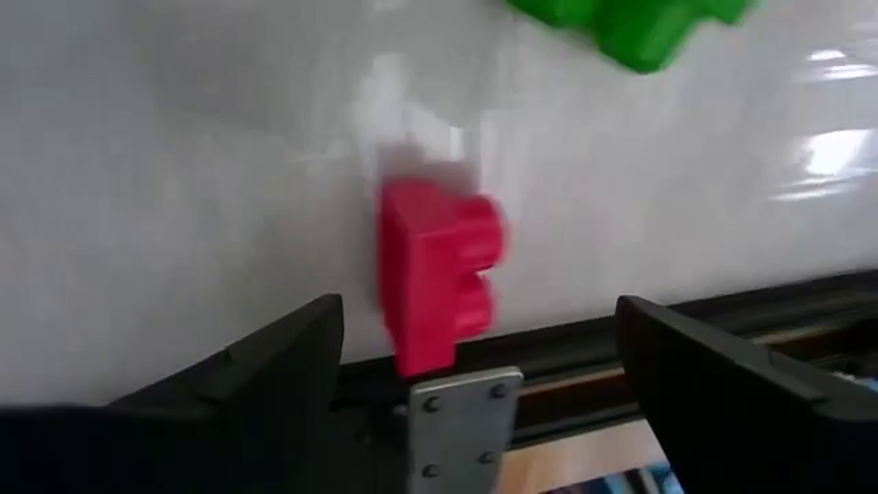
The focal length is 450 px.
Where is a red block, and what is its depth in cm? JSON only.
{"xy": [441, 227], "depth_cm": 12.3}
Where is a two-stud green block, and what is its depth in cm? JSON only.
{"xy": [641, 28], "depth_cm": 11.1}
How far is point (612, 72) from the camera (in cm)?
14.9
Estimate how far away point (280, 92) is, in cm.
12.9
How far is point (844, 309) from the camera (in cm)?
22.4
